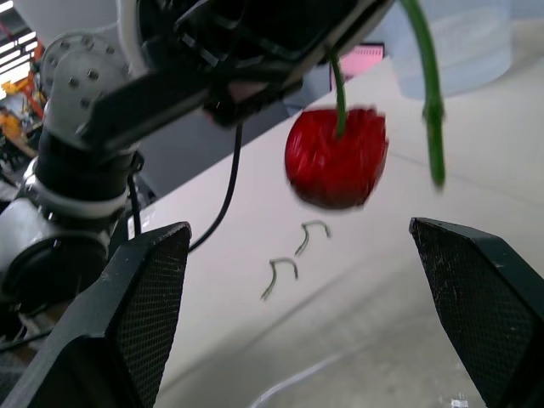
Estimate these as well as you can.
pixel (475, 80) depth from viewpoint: 46.2 centimetres
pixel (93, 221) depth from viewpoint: 23.3 centimetres
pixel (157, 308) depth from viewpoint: 7.2 centimetres
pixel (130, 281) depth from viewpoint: 6.4 centimetres
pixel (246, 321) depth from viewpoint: 32.4 centimetres
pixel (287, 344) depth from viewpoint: 28.3 centimetres
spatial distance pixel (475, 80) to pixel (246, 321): 44.7 centimetres
